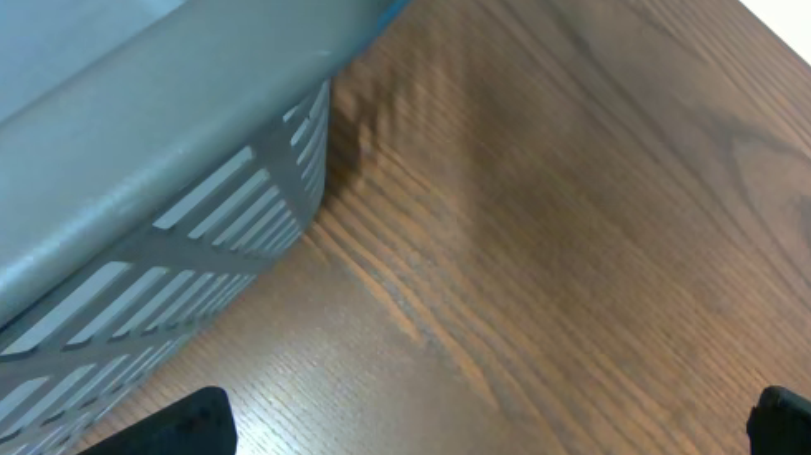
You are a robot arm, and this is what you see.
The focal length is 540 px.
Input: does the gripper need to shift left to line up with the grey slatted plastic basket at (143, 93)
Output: Yes
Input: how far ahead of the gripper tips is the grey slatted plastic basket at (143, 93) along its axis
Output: Approx. 0.4 inches.
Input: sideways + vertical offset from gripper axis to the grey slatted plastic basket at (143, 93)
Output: 2.0 inches left / 2.2 inches up.
